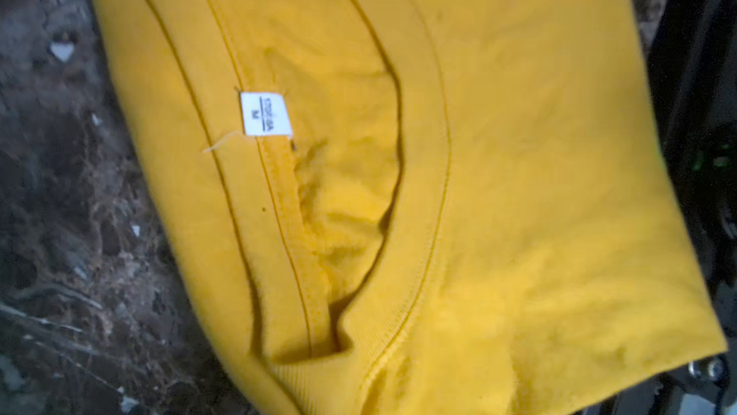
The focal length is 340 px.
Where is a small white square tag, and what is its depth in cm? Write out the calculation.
Location: (264, 106)
Edges: (242, 114), (287, 114)
Apparent size = 287 − 242 = 45 px
Physical size ≈ 1.5 cm
Depth = focal length × physical size / apparent size = 340 × 1.5 / 45 = 11.3 cm
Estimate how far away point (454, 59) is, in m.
0.13
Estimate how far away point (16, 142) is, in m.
0.11
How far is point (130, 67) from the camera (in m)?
0.11
